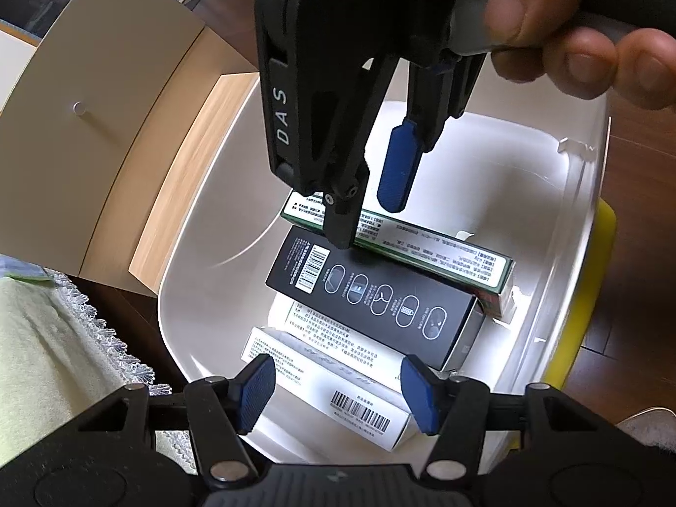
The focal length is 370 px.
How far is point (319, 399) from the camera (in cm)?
21.2
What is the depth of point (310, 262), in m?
0.226
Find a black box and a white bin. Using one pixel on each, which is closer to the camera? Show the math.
Black box: pixel (408, 309), depth ≈ 19.2 cm
White bin: pixel (512, 174), depth ≈ 25.8 cm
Depths: 19.2 < 25.8
Answer: black box
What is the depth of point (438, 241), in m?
0.185
